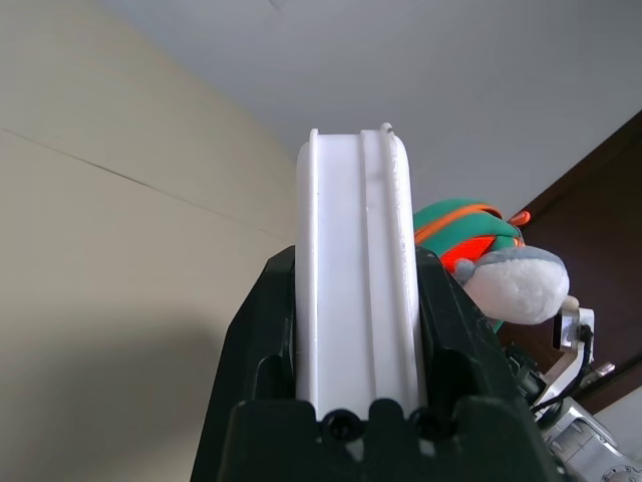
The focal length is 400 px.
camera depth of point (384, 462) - 57 millimetres.
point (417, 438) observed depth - 60 millimetres.
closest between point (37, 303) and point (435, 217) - Point (37, 303).
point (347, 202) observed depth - 98 millimetres.
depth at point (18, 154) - 298 millimetres.
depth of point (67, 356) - 219 millimetres.
